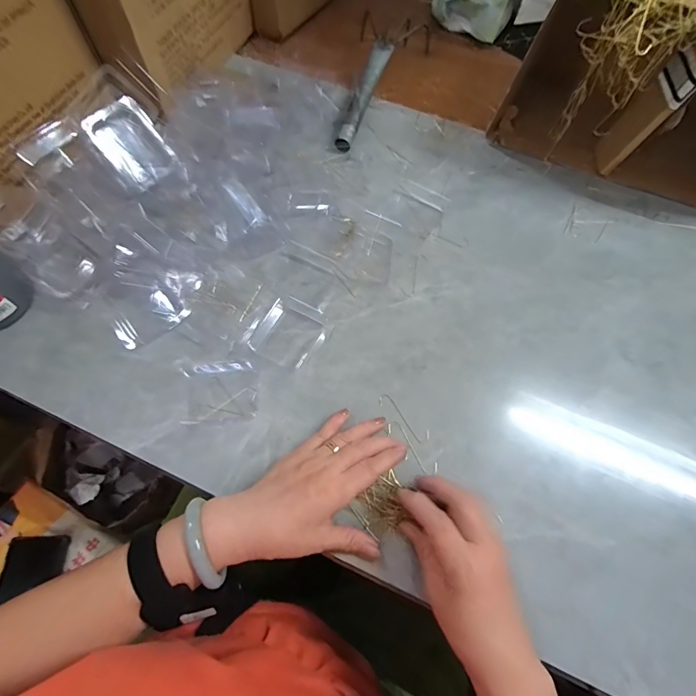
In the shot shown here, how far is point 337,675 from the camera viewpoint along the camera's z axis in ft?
1.201

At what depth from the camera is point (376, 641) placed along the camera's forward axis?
46.4cm

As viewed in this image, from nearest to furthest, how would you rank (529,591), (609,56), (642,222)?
(529,591) < (609,56) < (642,222)

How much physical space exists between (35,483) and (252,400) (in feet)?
1.507

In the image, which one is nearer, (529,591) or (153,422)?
(529,591)

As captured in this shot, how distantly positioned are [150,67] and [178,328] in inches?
13.99

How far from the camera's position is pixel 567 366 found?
433 mm

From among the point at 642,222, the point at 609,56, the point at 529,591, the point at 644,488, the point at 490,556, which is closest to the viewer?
the point at 490,556

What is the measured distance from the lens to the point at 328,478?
0.326 metres

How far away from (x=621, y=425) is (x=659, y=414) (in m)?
0.048

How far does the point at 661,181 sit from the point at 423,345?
0.448 metres

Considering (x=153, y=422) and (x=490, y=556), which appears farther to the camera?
(x=153, y=422)

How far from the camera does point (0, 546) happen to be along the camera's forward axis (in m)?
0.581

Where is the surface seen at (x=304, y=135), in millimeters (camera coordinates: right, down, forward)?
(-61, -298, 552)

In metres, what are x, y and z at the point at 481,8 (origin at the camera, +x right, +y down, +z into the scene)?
(0.221, -0.566, 0.656)

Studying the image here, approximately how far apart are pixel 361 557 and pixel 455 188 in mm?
460

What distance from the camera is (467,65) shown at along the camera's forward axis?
69.1 cm

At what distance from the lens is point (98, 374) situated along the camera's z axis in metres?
0.403

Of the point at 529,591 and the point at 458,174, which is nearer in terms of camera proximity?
the point at 529,591

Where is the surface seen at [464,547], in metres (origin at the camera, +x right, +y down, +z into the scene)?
(0.086, 0.146, 0.289)

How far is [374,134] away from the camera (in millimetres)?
572

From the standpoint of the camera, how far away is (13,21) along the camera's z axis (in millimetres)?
412

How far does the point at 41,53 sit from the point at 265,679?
2.155 ft
